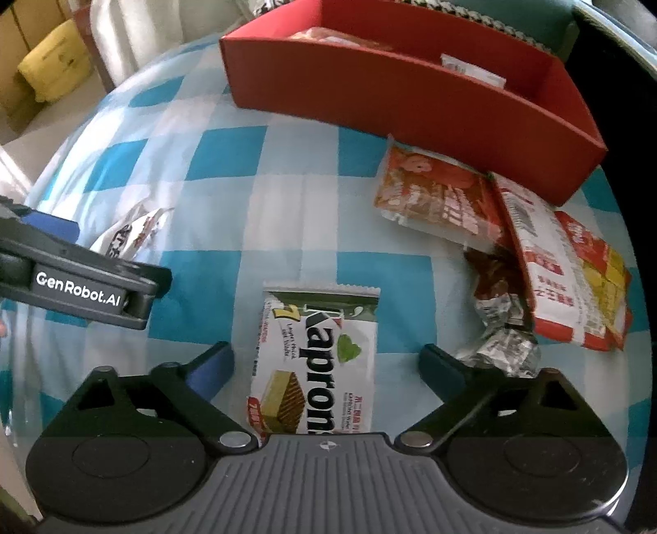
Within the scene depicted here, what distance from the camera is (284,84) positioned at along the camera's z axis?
19.0cm

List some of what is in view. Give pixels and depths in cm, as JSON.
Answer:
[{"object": "orange packet", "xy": [435, 193], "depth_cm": 15.6}, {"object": "Kaproni wafer pack", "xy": [320, 362], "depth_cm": 13.1}, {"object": "red box", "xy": [411, 103], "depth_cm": 16.9}]

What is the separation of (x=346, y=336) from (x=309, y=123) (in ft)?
0.542

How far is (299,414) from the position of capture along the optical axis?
0.122 metres

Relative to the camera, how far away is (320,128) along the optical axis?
0.211 metres

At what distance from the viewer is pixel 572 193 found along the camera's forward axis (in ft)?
0.529

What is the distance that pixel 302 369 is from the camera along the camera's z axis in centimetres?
13.0

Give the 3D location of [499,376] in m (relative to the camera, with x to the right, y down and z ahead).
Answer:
(0.052, 0.031, 0.080)

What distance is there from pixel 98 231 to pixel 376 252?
0.647ft

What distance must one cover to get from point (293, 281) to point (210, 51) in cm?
32.2

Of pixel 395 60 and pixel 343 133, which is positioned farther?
pixel 343 133

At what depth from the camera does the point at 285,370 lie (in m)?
0.129

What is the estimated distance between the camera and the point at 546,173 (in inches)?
6.37

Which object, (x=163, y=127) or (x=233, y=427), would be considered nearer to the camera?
(x=233, y=427)

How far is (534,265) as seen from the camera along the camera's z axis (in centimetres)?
11.5

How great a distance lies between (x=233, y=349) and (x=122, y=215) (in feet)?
0.434

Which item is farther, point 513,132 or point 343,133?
point 343,133

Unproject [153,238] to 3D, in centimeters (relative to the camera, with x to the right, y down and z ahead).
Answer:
(-11.3, -2.5, 17.4)
